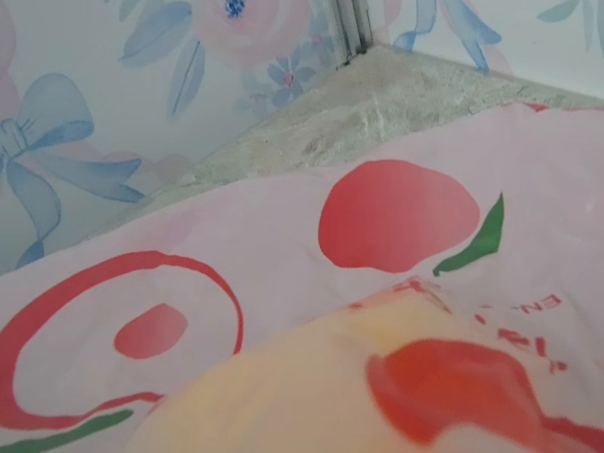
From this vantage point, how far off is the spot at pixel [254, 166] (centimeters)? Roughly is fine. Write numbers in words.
Fifty centimetres.

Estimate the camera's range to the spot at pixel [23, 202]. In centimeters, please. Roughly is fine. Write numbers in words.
Fifty-three centimetres.

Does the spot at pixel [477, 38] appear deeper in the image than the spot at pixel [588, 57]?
Yes.

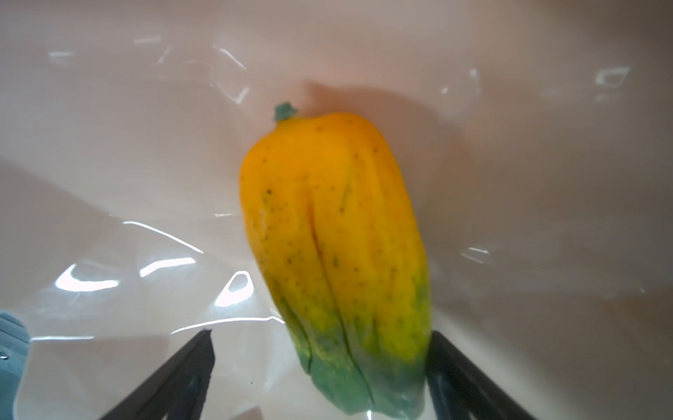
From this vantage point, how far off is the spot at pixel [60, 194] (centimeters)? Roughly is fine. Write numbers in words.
Seven centimetres.

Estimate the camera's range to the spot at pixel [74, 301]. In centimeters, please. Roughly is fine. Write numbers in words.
Ten centimetres.

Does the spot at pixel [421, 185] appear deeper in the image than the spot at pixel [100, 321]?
No.

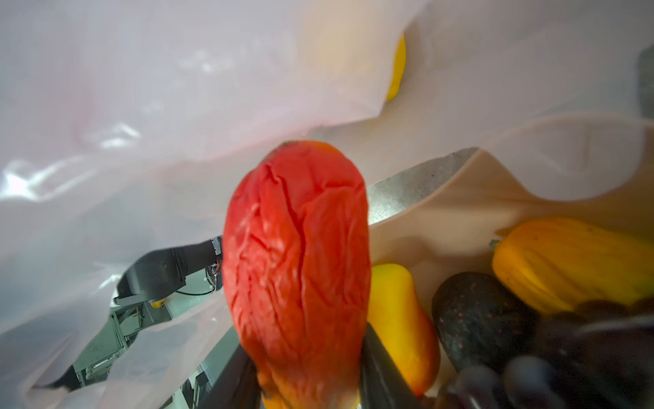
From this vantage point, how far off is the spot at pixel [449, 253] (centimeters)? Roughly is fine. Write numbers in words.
Fourteen centimetres.

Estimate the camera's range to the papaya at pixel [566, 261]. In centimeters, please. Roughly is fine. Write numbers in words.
Nine centimetres.

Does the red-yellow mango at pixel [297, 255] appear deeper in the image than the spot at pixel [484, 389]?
No.

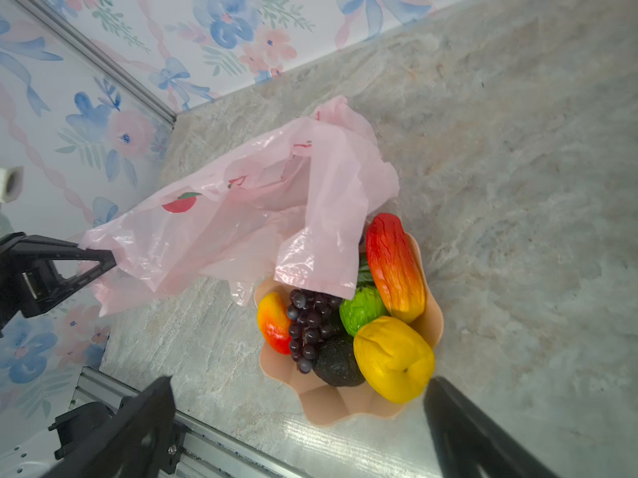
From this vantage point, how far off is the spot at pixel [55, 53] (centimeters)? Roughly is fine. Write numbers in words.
Sixty-one centimetres.

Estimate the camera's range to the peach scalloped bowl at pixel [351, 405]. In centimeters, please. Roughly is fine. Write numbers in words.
Thirty-two centimetres.

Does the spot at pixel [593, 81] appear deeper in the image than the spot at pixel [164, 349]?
No.

